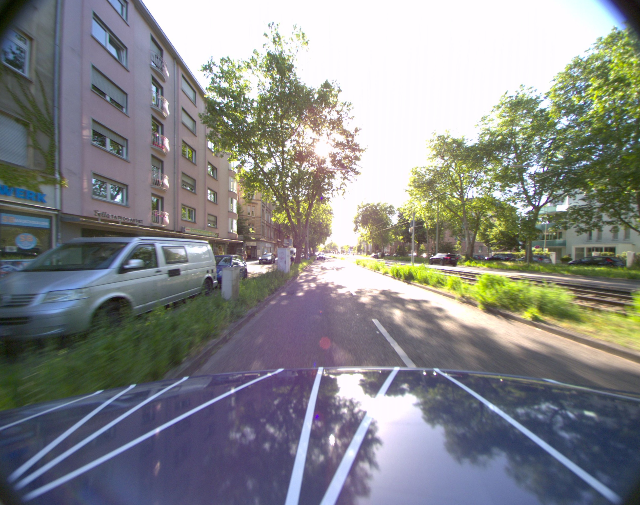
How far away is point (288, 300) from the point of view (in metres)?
8.35

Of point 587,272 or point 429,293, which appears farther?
point 587,272

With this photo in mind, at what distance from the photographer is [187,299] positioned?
6.41 meters

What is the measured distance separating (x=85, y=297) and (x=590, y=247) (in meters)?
54.8

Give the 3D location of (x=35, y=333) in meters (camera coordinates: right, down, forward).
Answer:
(-4.15, 1.14, 3.26)

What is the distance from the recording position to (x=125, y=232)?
1404 centimetres

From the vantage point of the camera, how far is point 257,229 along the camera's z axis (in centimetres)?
4610

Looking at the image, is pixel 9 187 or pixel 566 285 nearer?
pixel 9 187

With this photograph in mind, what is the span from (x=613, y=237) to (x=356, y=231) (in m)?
54.5

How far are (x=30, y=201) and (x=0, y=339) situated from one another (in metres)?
10.3

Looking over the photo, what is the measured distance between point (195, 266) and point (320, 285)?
602 cm

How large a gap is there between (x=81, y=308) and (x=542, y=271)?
1095 inches

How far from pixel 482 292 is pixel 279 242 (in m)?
59.4

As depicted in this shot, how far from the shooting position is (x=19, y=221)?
9057 mm

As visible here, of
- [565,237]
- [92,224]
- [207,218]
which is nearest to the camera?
[92,224]

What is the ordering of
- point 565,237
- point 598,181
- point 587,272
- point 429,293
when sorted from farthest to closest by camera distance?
point 565,237
point 587,272
point 598,181
point 429,293

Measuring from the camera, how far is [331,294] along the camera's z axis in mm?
9231

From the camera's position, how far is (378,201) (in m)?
65.8

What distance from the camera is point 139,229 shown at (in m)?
14.0

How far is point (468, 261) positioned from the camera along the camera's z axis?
2879 cm

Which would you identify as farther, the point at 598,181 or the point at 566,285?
the point at 598,181

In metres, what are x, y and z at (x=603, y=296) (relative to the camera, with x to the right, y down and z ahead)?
(10.19, 1.48, 8.11)

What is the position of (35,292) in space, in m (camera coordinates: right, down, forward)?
(-4.44, 0.58, 3.50)
